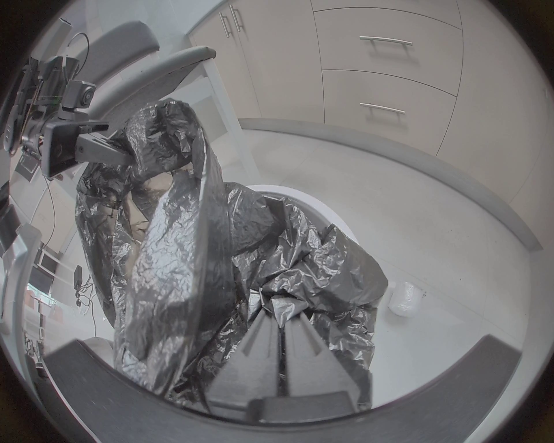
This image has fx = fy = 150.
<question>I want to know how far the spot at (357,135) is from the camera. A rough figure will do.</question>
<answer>I'd estimate 53 cm.</answer>
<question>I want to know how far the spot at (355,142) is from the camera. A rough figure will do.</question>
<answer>I'd estimate 57 cm.</answer>
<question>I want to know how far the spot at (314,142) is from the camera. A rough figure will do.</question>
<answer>I'd estimate 68 cm.</answer>
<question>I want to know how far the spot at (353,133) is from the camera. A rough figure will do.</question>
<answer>I'd estimate 53 cm.</answer>
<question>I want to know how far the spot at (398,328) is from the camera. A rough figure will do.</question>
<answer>I'd estimate 23 cm.</answer>
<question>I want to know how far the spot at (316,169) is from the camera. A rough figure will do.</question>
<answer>I'd estimate 56 cm.</answer>
